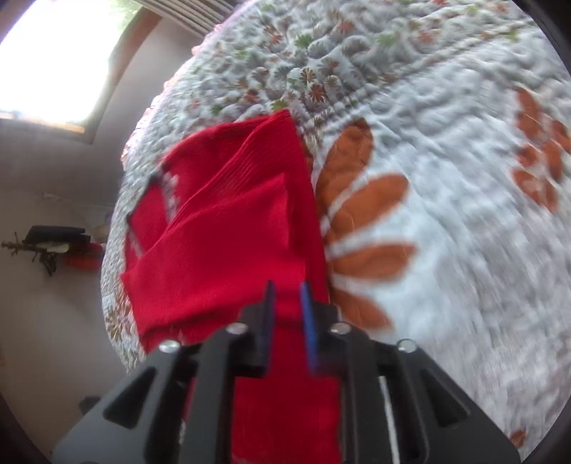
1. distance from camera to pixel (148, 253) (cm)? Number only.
27.2
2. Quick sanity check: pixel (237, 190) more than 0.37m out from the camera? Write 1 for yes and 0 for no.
0
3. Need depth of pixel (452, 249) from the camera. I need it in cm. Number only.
10.3
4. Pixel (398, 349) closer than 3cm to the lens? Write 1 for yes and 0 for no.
0
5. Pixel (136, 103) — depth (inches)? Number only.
51.6
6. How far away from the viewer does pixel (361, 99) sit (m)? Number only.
0.123
